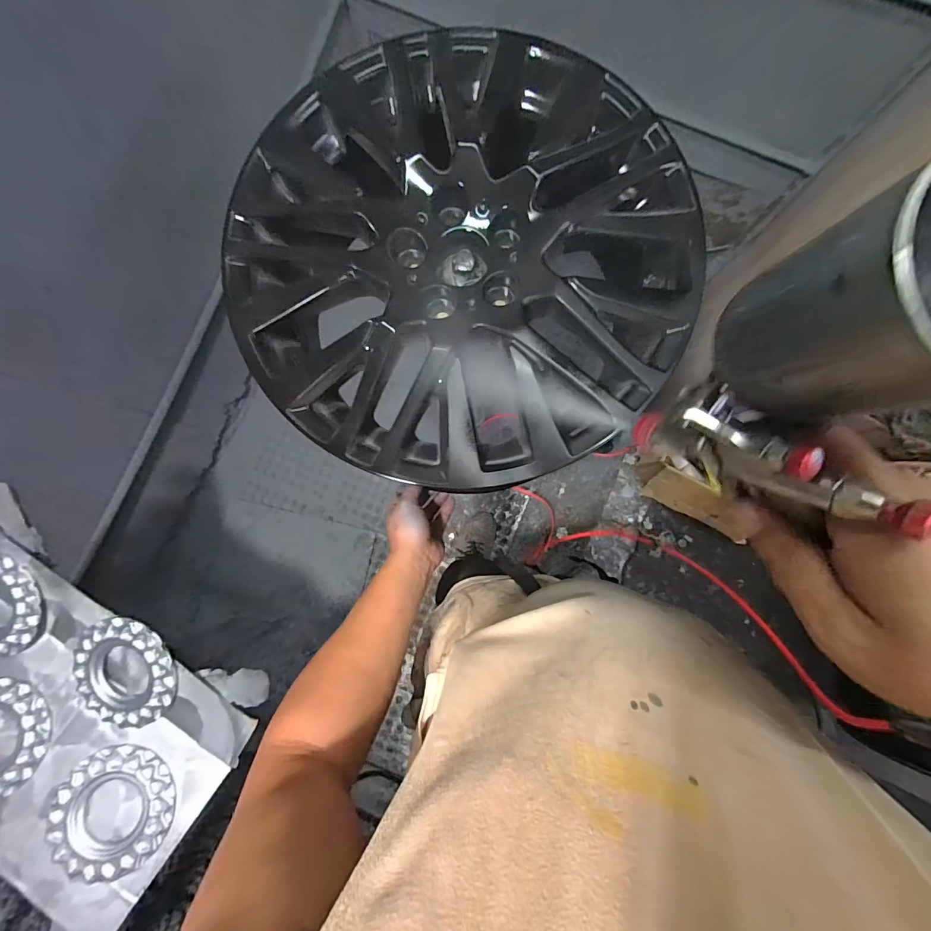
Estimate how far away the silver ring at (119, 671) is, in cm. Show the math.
Edges: (125, 617), (125, 728)
Real size ≈ 16.8 cm
Size in the image = 728 − 617 = 111 px
Focal length ≈ 420 px
Distance = focal length × real size ÷ size in the image = 420 × 16.8 ÷ 111 = 63.6 cm
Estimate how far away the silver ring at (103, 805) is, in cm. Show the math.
Edges: (111, 745), (111, 882)
Real size ≈ 20.1 cm
Size in the image = 882 − 745 = 137 px
Distance = focal length × real size ÷ size in the image = 420 × 20.1 ÷ 137 = 61.6 cm
